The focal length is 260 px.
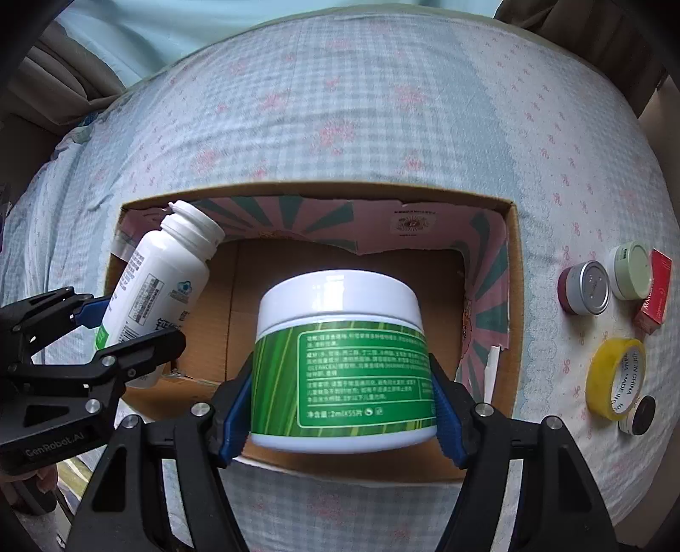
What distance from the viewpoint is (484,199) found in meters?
0.13

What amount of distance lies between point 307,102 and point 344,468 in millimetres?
363

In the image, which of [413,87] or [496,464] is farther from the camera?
[413,87]

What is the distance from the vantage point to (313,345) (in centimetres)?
7.4

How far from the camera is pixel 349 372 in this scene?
2.77 inches

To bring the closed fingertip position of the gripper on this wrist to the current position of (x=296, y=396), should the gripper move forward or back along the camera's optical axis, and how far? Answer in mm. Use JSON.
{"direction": "back", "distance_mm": 59}

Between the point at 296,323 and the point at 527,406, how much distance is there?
25.2 cm

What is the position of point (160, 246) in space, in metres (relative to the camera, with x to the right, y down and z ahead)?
(-0.099, -0.025, 0.118)

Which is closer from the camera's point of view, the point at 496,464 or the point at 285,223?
the point at 496,464

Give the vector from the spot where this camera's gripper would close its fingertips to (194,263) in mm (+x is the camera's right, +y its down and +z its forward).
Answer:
(-83, -52, 1)

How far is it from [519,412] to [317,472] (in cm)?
20.3

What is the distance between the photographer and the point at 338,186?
5.46 inches

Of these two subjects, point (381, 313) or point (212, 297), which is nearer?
point (381, 313)

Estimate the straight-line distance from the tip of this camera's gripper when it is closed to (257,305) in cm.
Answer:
13.7

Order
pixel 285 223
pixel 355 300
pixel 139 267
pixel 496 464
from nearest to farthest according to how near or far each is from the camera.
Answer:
pixel 496 464 < pixel 355 300 < pixel 139 267 < pixel 285 223

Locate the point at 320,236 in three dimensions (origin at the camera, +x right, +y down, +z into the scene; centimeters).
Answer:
(-1.6, -4.4, 20.7)

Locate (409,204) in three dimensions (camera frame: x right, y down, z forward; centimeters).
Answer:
(4.0, -5.0, 14.2)

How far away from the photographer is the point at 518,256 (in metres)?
0.12

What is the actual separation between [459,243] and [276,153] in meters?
0.21

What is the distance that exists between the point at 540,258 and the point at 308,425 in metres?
0.26

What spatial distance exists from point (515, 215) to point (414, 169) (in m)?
0.14

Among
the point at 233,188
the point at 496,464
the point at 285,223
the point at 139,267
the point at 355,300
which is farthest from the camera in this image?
the point at 285,223

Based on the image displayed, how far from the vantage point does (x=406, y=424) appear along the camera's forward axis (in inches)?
2.72

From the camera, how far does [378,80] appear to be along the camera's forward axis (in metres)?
0.25

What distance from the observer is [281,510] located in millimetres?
211

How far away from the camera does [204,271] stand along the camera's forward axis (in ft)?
0.45

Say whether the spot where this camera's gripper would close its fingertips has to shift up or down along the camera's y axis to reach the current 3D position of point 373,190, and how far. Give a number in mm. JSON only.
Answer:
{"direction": "up", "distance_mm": 93}
